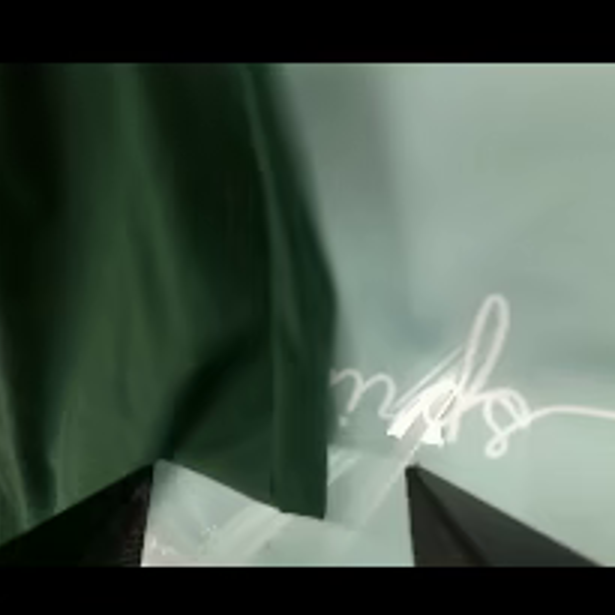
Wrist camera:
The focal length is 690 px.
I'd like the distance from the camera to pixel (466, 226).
0.171m
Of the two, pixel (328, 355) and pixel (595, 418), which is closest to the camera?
pixel (595, 418)
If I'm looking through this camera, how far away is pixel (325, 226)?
0.198m
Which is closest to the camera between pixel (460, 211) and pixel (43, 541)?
pixel (43, 541)
